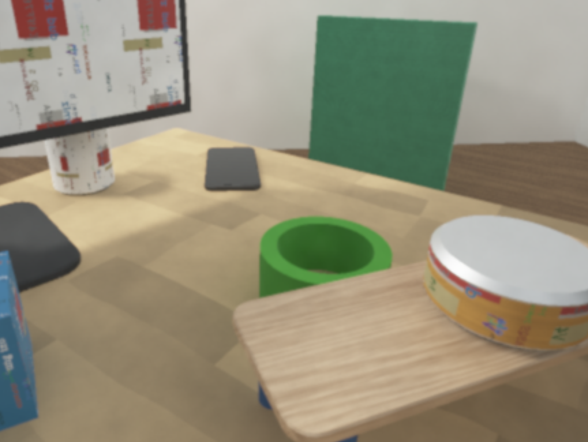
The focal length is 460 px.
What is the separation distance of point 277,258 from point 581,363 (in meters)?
0.220

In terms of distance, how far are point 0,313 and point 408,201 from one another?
0.447 metres

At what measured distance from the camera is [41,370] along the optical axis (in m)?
0.299

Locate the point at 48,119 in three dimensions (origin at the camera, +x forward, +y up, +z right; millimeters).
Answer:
(405, 95, -229)

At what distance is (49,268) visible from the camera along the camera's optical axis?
0.385 metres

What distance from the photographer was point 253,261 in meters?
0.431

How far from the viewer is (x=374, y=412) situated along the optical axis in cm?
20.2

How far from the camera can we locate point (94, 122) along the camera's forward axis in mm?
438

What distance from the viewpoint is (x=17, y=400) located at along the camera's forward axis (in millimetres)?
255

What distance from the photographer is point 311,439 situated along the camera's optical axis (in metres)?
0.192

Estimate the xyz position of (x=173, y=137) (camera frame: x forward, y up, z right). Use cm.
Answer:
(74.8, 14.1, -20.1)

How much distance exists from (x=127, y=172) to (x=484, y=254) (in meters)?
0.487

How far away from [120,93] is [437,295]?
356 millimetres

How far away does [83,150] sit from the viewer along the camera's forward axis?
1.671ft
